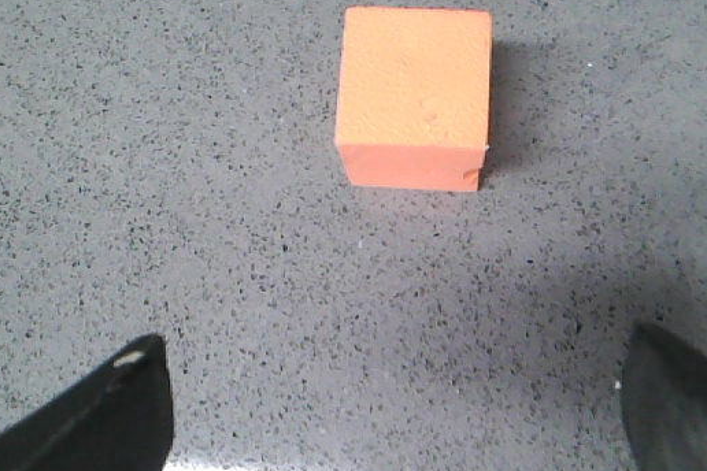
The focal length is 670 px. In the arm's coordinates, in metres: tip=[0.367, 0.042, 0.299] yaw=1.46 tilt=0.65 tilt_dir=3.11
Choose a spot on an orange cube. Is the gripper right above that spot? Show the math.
Orange cube: at (417, 65)
Where the gripper would land: (437, 392)
Offset right in the picture ≈ -0.002 m
Offset up in the picture ≈ 0.126 m
Picture right, in the arm's axes = (cos(yaw), sin(yaw)) = (cos(1.46), sin(1.46)) = (0.111, 0.994)
Picture up, in the arm's axes = (-sin(yaw), cos(yaw)) = (-0.994, 0.111)
Move = offset right × picture right + offset up × picture up = -0.002 × (0.111, 0.994) + 0.126 × (-0.994, 0.111) = (-0.125, 0.012) m
Target = tip + move = (0.367, 0.042) + (-0.125, 0.012) = (0.242, 0.054) m
Distance to move = √((-0.125)² + 0.012²) = 0.126 m
Lined up (within 0.02 m)? 0.126 ≥ 0.02, so no
